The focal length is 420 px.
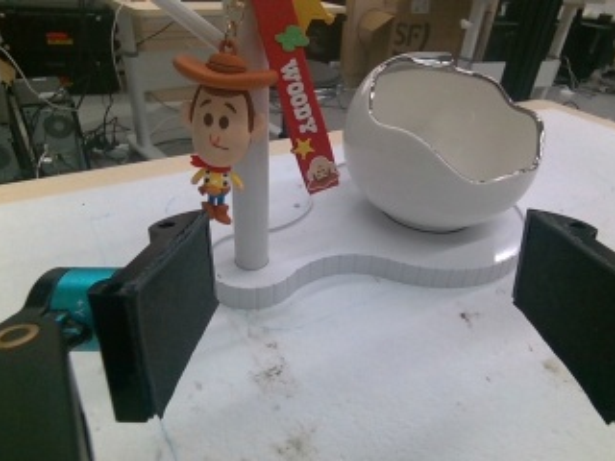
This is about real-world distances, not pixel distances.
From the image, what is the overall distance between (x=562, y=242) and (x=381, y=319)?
163mm

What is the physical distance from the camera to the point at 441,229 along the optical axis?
28.4 centimetres

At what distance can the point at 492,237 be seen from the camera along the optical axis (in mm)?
297

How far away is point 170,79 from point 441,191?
5.560 ft

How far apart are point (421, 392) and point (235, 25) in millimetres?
187

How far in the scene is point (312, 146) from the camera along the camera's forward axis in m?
0.200

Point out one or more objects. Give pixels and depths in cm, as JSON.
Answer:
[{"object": "egg-shaped bowl", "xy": [444, 135], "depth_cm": 33.7}, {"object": "stand", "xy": [373, 262], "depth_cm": 26.9}, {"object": "Woody keychain", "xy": [214, 129], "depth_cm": 17.2}]

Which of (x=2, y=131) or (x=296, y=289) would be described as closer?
(x=296, y=289)

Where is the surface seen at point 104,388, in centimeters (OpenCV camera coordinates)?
(-9.2, 7.2, 19.4)

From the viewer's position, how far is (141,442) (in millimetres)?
175

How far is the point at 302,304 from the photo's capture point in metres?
0.247

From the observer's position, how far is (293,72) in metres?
0.183

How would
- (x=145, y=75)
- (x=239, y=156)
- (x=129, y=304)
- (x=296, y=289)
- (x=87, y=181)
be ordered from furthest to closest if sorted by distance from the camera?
(x=145, y=75) → (x=87, y=181) → (x=296, y=289) → (x=239, y=156) → (x=129, y=304)

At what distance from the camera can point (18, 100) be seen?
1.339 meters

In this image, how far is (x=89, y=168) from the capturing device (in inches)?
60.23

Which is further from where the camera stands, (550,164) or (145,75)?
(145,75)

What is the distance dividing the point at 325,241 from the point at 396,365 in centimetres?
9.7

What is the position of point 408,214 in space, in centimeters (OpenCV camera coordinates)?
(6.7, -1.1, 27.2)
